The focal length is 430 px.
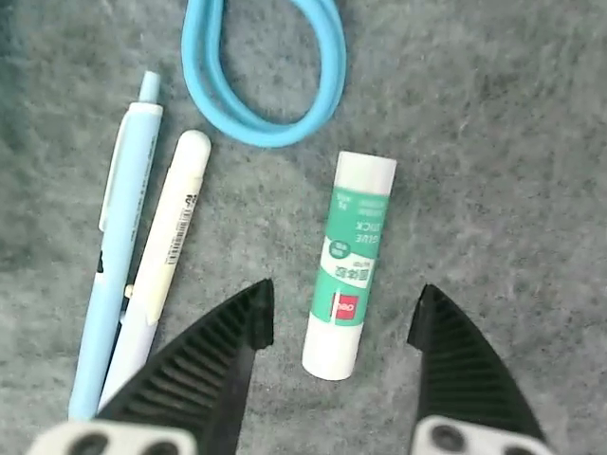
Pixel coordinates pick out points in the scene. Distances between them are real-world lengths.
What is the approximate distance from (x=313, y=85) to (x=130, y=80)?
0.064 meters

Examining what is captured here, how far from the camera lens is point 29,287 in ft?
0.539

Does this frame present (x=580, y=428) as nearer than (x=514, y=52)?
No

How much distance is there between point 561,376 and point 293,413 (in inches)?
4.33

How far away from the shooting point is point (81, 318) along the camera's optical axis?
0.167 m

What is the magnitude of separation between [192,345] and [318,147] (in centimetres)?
8.6

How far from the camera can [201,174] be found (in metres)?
0.151

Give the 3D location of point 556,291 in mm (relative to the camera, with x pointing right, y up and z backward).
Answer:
(95, -25, -167)

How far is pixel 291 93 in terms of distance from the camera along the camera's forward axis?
0.152 meters

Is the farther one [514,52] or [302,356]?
[302,356]

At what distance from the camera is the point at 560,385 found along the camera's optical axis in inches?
6.87

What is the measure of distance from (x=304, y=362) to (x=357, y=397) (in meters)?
0.035

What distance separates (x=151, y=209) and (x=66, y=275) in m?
0.042

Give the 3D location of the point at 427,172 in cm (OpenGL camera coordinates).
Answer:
(4.2, 2.0, -15.8)

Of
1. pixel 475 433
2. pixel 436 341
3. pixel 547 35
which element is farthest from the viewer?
pixel 547 35

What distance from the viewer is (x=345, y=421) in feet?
0.579

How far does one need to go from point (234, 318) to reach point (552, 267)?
0.411 ft

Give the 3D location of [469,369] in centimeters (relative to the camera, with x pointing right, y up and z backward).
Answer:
(3.5, -3.1, -9.5)

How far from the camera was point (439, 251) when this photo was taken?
16.3 cm

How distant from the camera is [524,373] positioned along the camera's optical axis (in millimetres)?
173

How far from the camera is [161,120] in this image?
0.153 metres

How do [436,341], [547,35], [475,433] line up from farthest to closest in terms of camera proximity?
[547,35]
[436,341]
[475,433]

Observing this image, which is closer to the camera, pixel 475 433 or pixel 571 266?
pixel 475 433
